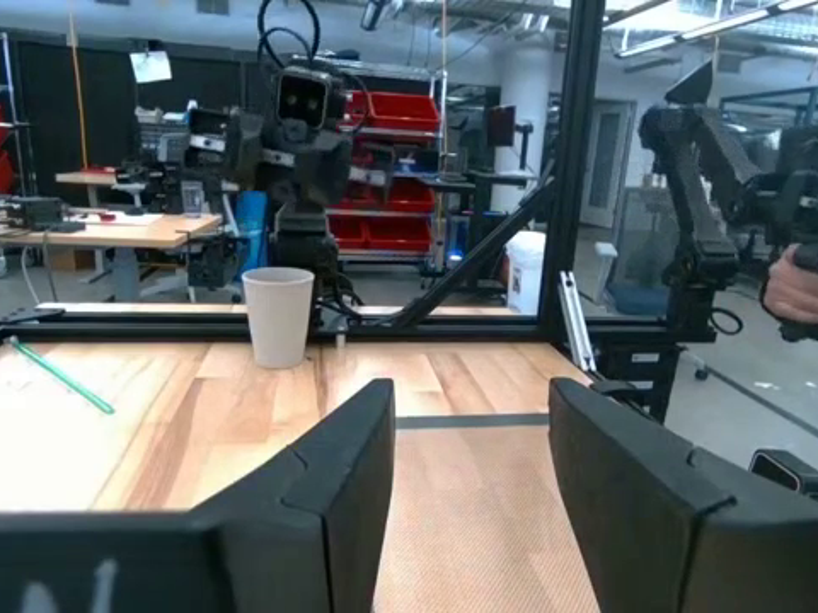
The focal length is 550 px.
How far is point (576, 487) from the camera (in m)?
0.090
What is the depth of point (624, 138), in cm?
458.9
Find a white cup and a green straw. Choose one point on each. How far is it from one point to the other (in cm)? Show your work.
White cup: pixel (278, 288), depth ≈ 62.3 cm
Green straw: pixel (40, 360), depth ≈ 62.8 cm
Difference in the image plane ≈ 28.9 cm
Depth difference = 62.8 - 62.3 = 0.5 cm
Straight-line distance = √(difference in the image plane² + depth difference²) = √(28.9² + 0.5²) = 28.9 cm
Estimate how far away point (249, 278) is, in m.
0.666
